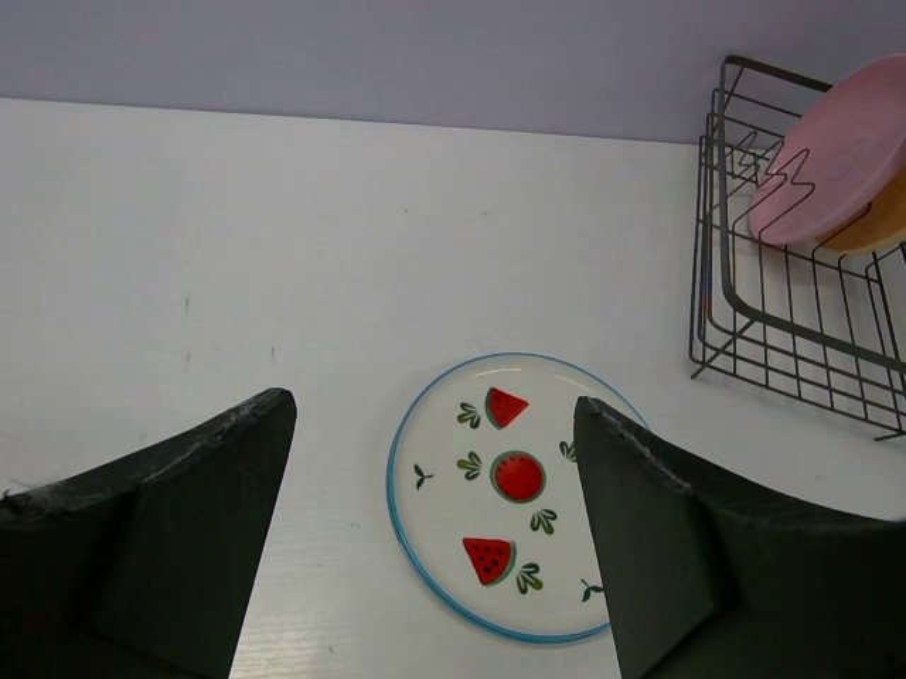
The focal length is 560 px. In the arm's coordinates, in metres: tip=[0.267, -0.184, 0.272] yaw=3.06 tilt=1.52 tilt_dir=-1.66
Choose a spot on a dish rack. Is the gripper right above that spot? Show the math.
Dish rack: at (823, 343)
Where the gripper would land: (363, 604)
Gap right in the picture ≈ 0.325 m
Gap up in the picture ≈ 0.180 m
Picture right, in the arm's axes = (cos(yaw), sin(yaw)) = (cos(3.06), sin(3.06)) = (-0.997, 0.082)
Picture up, in the arm's axes = (-sin(yaw), cos(yaw)) = (-0.082, -0.997)
Move = gap right × picture right + gap up × picture up = 0.325 × (-0.997, 0.082) + 0.180 × (-0.082, -0.997) = (-0.339, -0.153) m
Goal = tip + move = (0.267, -0.184) + (-0.339, -0.153) = (-0.072, -0.337) m
Distance to move = √((-0.339)² + (-0.153)²) = 0.372 m
Lined up (within 0.02 m)? 0.372 ≥ 0.02, so no
